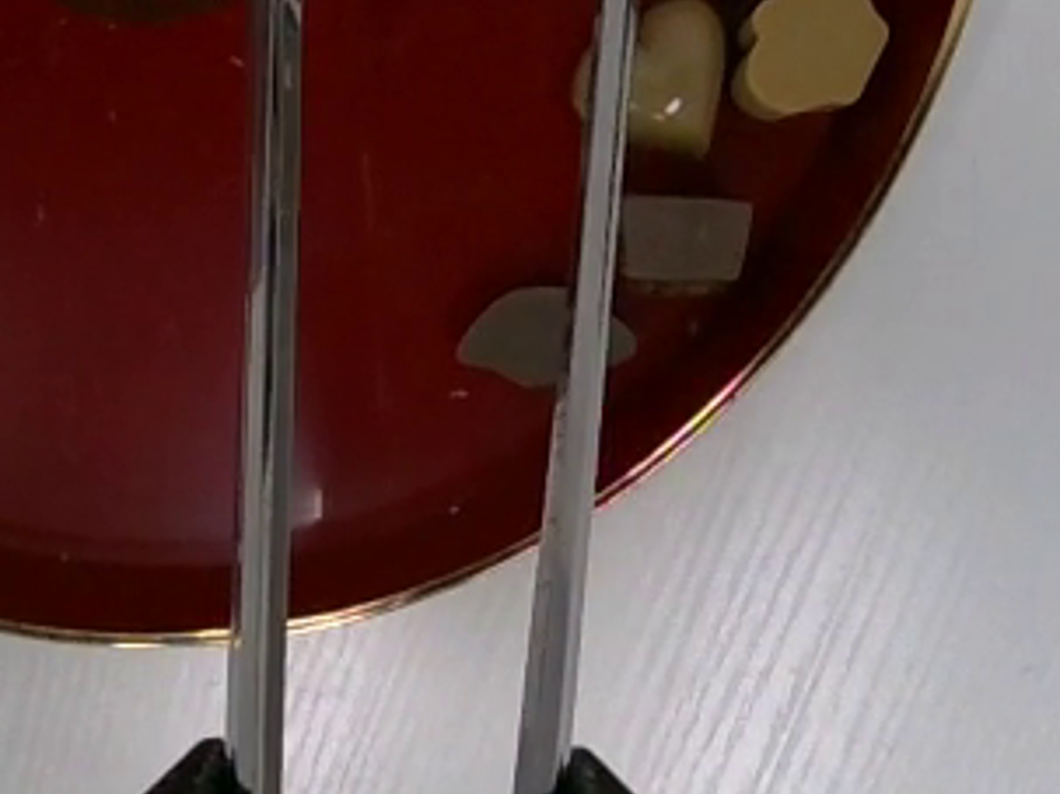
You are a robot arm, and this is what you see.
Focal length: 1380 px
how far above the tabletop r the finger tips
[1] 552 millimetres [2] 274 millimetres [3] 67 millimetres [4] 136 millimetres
[4] 136 millimetres

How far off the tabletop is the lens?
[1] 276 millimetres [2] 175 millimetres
[1] 276 millimetres

